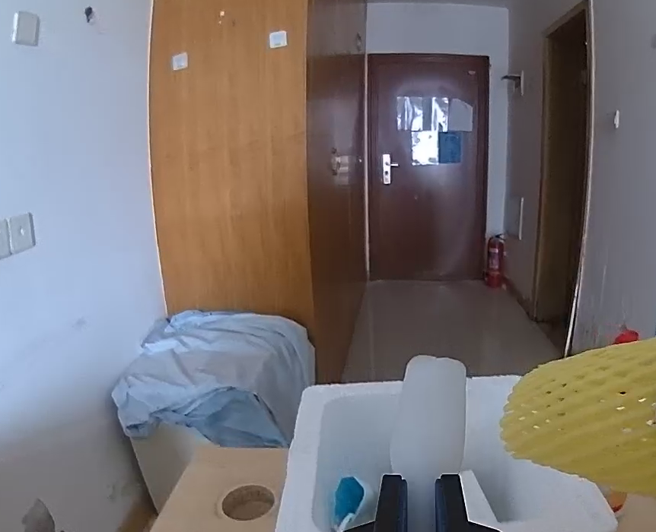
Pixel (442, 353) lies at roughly 2.6 m from the camera.
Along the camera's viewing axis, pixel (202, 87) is 1.6 m out.
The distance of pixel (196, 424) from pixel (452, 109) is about 3.5 m.
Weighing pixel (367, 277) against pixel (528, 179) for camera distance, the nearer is pixel (528, 179).
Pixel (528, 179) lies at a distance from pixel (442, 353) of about 1.5 m.
